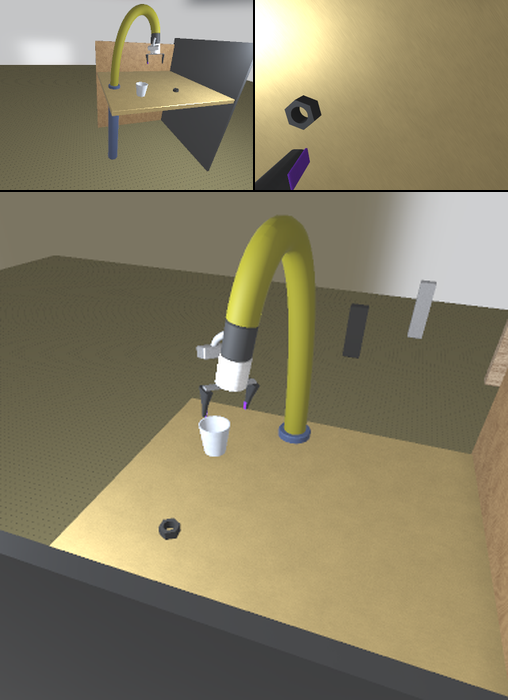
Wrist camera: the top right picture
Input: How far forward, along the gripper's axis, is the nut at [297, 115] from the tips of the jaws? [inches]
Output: 8.0 in
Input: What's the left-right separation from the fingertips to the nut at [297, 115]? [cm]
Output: 16.2 cm left
